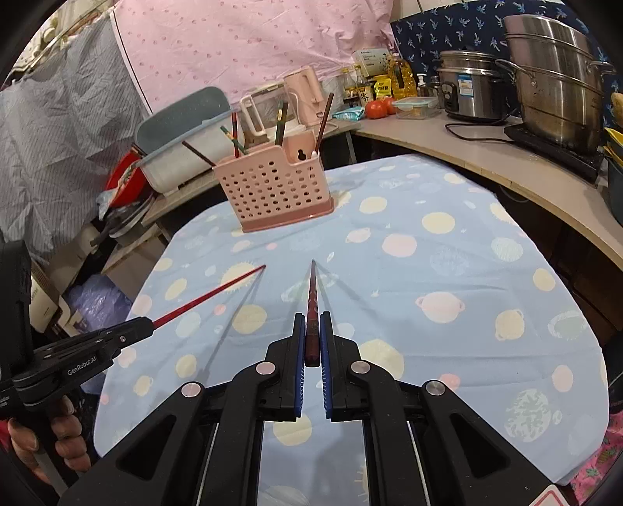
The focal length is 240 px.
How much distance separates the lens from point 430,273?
0.259m

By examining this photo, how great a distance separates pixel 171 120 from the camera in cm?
72.5

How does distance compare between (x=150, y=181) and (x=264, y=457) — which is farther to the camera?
(x=150, y=181)

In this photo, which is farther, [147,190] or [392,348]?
[147,190]

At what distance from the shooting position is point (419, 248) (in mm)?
294

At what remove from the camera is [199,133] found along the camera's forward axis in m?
0.642

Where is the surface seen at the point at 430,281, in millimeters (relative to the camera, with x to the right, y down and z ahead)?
(132, 22, 250)

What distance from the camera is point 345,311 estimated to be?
10.11 inches

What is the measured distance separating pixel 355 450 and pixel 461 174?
50.9 centimetres

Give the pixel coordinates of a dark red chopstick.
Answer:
(312, 299)

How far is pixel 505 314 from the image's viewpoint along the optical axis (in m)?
0.186

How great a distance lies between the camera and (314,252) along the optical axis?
34.9 cm

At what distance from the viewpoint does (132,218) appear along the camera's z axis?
719 mm

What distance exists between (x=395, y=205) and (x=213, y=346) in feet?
1.137

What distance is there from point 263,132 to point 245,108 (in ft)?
0.397

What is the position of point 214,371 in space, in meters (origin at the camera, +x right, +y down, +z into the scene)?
(-0.113, 0.125, 0.240)

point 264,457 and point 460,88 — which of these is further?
point 460,88

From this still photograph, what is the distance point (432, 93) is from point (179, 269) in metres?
1.115
